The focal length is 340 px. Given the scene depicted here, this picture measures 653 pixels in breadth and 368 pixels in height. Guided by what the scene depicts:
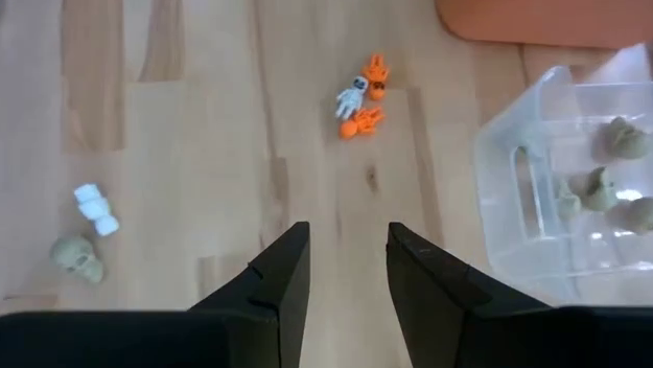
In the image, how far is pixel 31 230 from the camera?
21.9cm

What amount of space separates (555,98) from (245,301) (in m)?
0.309

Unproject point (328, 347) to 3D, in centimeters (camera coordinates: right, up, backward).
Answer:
(0.1, -11.1, -22.9)

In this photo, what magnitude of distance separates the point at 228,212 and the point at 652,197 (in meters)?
0.324

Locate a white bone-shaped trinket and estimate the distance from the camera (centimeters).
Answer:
[96,209], 21.5 centimeters

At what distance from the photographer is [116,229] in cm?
22.5

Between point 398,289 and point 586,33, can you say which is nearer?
point 398,289

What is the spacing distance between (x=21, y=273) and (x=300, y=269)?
0.238m

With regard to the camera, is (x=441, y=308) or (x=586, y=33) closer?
(x=441, y=308)

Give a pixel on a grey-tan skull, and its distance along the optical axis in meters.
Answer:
[76,258], 0.205 meters

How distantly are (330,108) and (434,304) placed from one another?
20.1cm

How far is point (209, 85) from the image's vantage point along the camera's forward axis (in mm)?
247

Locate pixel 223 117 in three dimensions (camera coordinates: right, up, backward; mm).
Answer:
(-75, 48, -245)

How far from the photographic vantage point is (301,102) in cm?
25.3

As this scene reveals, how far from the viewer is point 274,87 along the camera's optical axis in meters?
0.253

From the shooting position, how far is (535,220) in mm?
191

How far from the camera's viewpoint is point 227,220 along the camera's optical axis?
23.4 centimetres

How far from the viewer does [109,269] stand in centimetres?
22.1

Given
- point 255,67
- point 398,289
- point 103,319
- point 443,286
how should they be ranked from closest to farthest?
1. point 103,319
2. point 443,286
3. point 398,289
4. point 255,67
